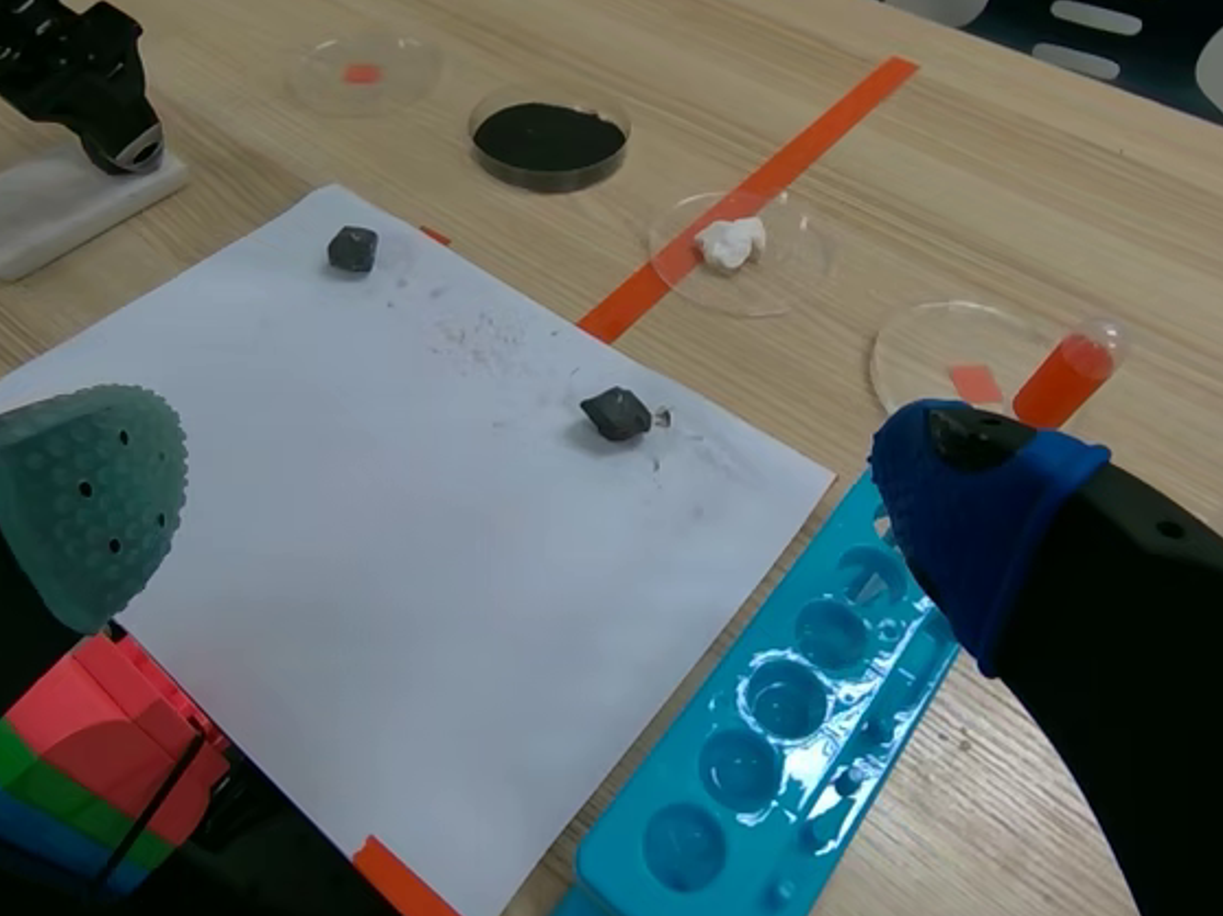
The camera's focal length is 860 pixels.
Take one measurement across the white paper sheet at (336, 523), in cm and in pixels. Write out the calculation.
Real size ≈ 21.1 cm
Edge pixels: (199, 700), (516, 294)
Size in the image = √((516 − 199)² + (700 − 294)²) = 515 px
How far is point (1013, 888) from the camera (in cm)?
25.2
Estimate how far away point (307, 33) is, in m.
0.540
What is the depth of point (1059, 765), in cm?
27.3
